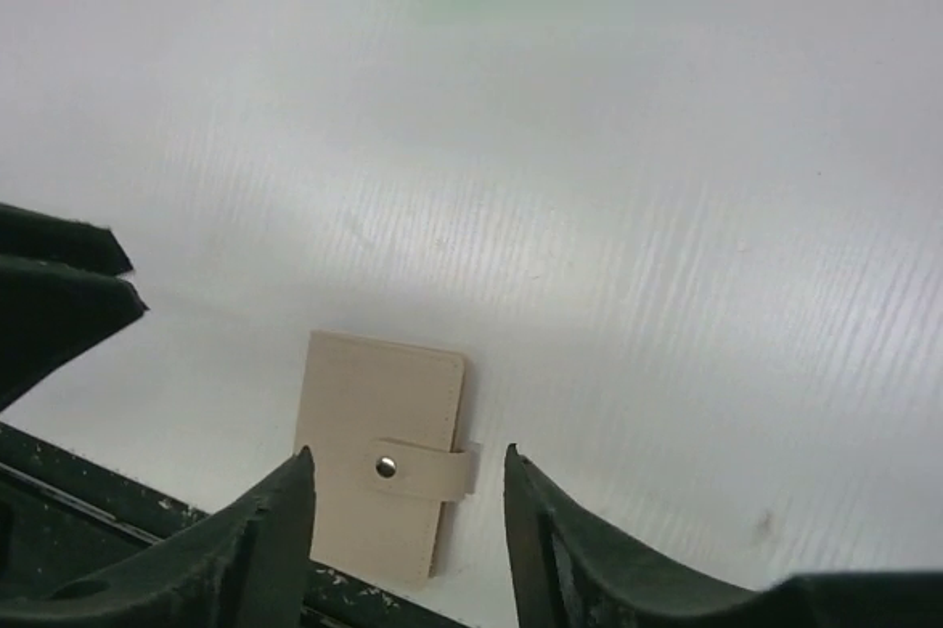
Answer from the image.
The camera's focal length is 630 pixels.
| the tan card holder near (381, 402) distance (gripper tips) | 13.4 centimetres |
